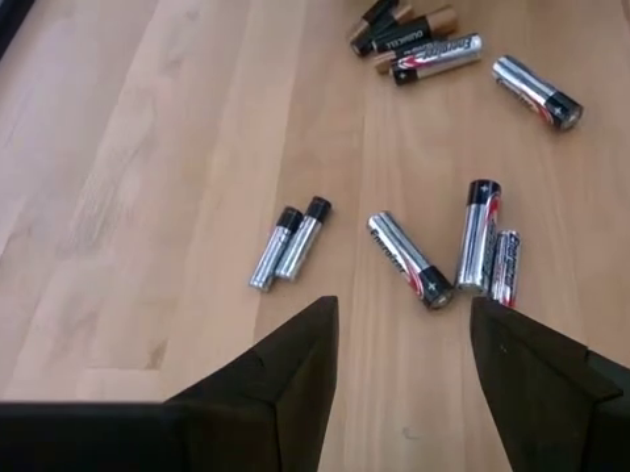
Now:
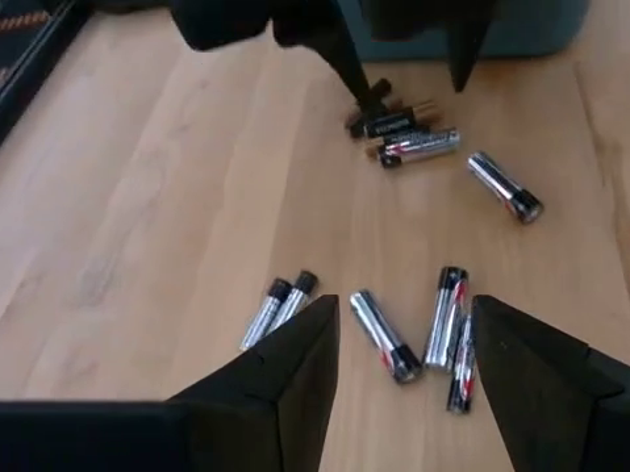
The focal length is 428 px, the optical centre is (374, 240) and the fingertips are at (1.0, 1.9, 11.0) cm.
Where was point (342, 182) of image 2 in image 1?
[352, 103]
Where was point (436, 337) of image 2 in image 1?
[468, 255]
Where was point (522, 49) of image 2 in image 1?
out of view
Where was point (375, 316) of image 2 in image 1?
[398, 238]
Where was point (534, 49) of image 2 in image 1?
out of view
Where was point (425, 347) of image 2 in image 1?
[457, 267]
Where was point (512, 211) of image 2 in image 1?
[546, 117]
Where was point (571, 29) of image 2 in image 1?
out of view
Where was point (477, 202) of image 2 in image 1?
[506, 111]
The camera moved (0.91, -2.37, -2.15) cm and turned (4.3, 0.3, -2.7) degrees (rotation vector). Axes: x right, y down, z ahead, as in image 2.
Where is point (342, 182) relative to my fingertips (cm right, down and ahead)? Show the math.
Same point in image 1: (352, 103)
Lens distortion: small
Corrected for the turn = (352, 103) rotated by (-4.3, -0.3, 2.7) degrees = (356, 137)
Disparity in y = 137 - 182 = -45 px
Pixels from centre = 137 - 240 = -103 px
Depth = (focal length · move down - pixels from centre · move ahead) / disparity = (428 · (-2.37) - (-103) · (-2.15)) / (-45) = (-1014.36 - 221.45) / (-45) = -1235.81 / (-45) = 27.5 cm
Right of the camera = (x - centre x) · depth / focal length = (342 - 374) · 27.5 / 428 = -2.1 cm
Down from the camera = (y - centre y) · depth / focal length = (182 - 240) · 27.5 / 428 = -3.7 cm
From the fingertips = (right, down, depth) - fingertips = (-2.1, -3.7, 27.5) - (1.0, 1.9, 11.0) = (-3.1, -5.6, 16.5) cm
Between the fingers? no
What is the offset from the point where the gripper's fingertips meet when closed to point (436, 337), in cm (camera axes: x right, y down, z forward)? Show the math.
Same point in image 1: (468, 255)
Lens distortion: small
Corrected for the turn = (468, 255) rotated by (-4.3, -0.3, 2.7) degrees = (465, 292)
Disparity in y = 292 - 337 = -45 px
Pixels from centre = 292 - 240 = 52 px
Depth = (focal length · move down - pixels from centre · move ahead) / disparity = (428 · (-2.37) - 52 · (-2.15)) / (-45) = (-1014.36 - (-111.8)) / (-45) = -902.56 / (-45) = 20.1 cm
Right of the camera = (x - centre x) · depth / focal length = (436 - 374) · 20.1 / 428 = 2.9 cm
Down from the camera = (y - centre y) · depth / focal length = (337 - 240) · 20.1 / 428 = 4.6 cm
From the fingertips = (right, down, depth) - fingertips = (2.9, 4.6, 20.1) - (1.0, 1.9, 11.0) = (1.9, 2.7, 9.1) cm
Between the fingers? no
